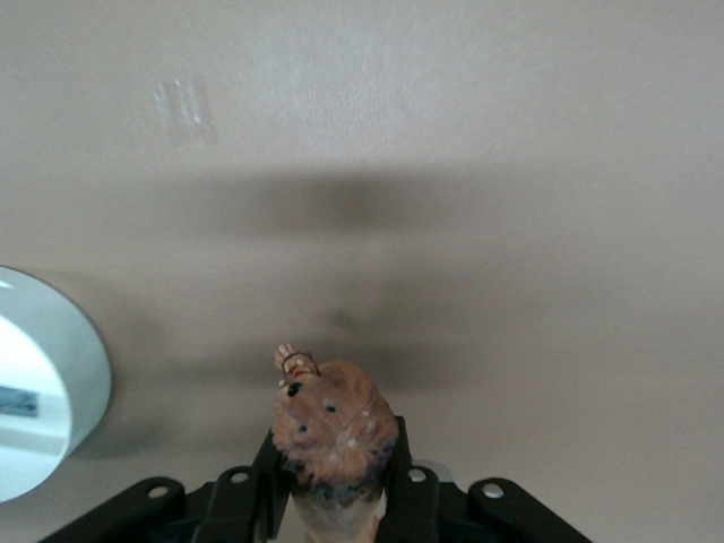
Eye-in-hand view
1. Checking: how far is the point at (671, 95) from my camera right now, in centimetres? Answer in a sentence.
The camera is separated from the point at (671, 95) by 20.5 centimetres.
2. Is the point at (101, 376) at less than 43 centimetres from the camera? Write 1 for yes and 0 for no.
1
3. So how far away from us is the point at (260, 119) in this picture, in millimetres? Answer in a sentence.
In this image, the depth of the point at (260, 119) is roughly 206 millimetres.
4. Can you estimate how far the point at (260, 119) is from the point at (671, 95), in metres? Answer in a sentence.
The point at (260, 119) lies at a distance from the point at (671, 95) of about 0.194 metres.
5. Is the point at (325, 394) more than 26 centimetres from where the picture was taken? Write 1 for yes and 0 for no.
0
